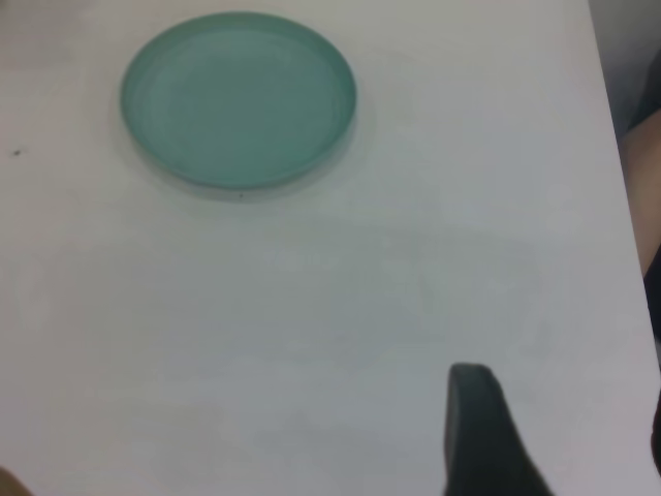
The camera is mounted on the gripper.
I want the depth gap: how far behind the point at <458, 439> is the point at <283, 144> (centimetres)? Tell me briefly. -> Just about 44.1 cm.
At which pixel can you see the green plate, and how far away, in centimetres? -> <239, 97>, 56.1 cm
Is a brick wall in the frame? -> no
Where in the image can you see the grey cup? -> I can't find the grey cup in this picture.
Say how far the point at <340, 304> is from the point at <94, 92>. Measure in centimetres. Tell me briefly. -> I'd say 29.5 cm.
